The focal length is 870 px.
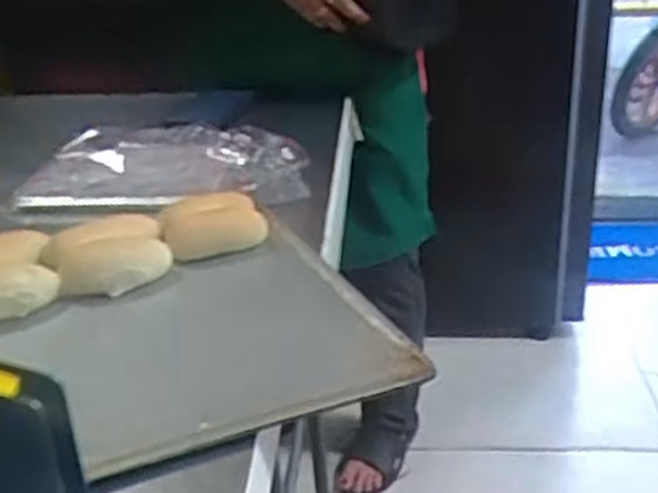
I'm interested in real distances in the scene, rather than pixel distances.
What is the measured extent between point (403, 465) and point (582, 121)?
0.824 metres

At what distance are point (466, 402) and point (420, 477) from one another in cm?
17.3

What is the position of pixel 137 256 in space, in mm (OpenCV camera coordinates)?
(-144, 8, 664)

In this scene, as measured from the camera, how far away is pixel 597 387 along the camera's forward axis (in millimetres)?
1682

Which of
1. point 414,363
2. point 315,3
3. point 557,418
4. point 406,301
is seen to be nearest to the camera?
point 414,363

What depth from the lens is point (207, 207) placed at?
72.0 centimetres

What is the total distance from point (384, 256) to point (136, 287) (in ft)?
2.000

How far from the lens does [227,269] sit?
0.707 m

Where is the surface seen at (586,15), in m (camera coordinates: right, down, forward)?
(0.495, -0.443, 1.651)

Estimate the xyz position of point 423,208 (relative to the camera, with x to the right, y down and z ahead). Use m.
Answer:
(0.134, -0.054, 1.236)

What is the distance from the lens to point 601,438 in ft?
5.124

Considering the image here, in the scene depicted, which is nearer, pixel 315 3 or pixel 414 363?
pixel 414 363

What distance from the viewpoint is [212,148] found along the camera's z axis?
875mm

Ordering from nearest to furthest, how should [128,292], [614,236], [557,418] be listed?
[128,292] → [557,418] → [614,236]

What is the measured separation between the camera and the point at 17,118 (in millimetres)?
1201

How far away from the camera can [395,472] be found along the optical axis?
4.913ft

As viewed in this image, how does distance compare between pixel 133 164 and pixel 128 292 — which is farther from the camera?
pixel 133 164

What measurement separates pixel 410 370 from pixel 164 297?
0.214 m

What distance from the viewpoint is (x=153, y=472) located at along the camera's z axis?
48.0cm

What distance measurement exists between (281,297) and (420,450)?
0.899 meters

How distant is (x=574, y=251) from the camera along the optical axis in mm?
2057

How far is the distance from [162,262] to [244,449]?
8.65 inches

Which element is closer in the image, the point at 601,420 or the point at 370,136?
the point at 370,136
